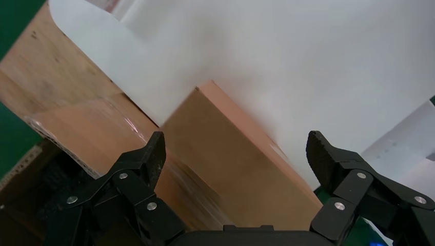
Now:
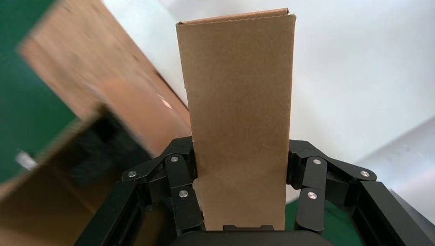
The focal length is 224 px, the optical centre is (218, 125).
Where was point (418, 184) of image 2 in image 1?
[410, 178]
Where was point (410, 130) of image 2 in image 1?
[393, 127]
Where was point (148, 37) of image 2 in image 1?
[110, 59]
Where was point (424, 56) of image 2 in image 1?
[394, 52]
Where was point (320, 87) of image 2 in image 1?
[296, 92]
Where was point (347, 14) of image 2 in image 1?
[313, 16]
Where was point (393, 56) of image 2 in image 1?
[364, 54]
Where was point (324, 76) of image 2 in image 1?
[299, 80]
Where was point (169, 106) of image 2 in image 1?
[137, 130]
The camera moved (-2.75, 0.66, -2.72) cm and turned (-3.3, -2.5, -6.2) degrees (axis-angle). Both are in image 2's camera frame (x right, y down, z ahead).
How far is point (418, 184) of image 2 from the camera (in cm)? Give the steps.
Match in image 1: (410, 178)
Lens distortion: small
With the camera's turn undone = (410, 178) rotated by (3.3, 2.5, 6.2) degrees = (418, 188)
Shift in y = 188 - 184 = 4 px, too small to triangulate
Depth by eye ≈ 84.3 cm
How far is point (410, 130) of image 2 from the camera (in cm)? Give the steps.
Match in image 1: (393, 127)
Lens distortion: small
With the camera's turn undone = (393, 127) rotated by (3.3, 2.5, 6.2) degrees = (408, 134)
Shift in y = 134 - 130 = 4 px, too small to triangulate
Depth by eye ≈ 46.2 cm
